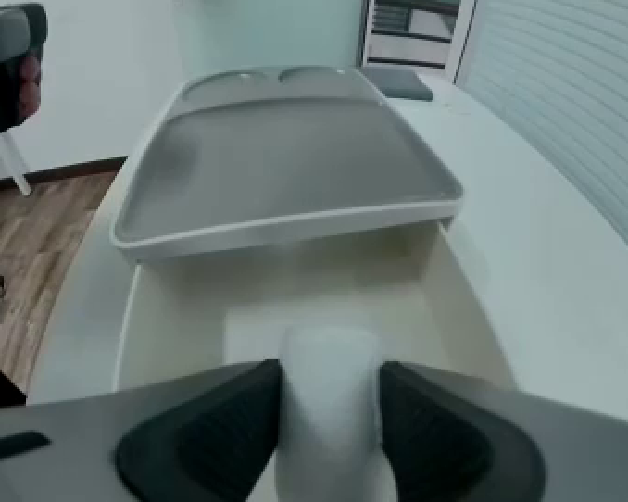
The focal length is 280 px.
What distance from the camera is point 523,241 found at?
222 millimetres

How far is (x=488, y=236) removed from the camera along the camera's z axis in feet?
0.74

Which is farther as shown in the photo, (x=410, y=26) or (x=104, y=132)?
(x=410, y=26)

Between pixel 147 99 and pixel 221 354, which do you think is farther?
pixel 147 99

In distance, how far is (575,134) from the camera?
0.29 metres

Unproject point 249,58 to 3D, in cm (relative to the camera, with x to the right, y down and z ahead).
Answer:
(-32.4, -92.1, 115.2)

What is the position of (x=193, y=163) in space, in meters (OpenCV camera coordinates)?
(-0.076, -0.053, 0.163)

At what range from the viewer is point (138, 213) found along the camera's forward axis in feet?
0.45

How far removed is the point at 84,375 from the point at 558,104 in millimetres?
634

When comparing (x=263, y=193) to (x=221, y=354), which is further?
(x=221, y=354)

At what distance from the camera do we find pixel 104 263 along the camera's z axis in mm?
210

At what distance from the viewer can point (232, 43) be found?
1083 millimetres

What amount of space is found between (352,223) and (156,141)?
0.16 meters

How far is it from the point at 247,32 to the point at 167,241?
4.536ft

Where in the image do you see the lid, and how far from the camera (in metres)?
(284, 162), 0.163 metres

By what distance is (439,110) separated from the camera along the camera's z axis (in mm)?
407

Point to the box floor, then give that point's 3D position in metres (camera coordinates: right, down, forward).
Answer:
[284, 288], at (-0.021, 0.026, 0.198)

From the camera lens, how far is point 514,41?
35.1 cm

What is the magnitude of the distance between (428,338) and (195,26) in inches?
58.37
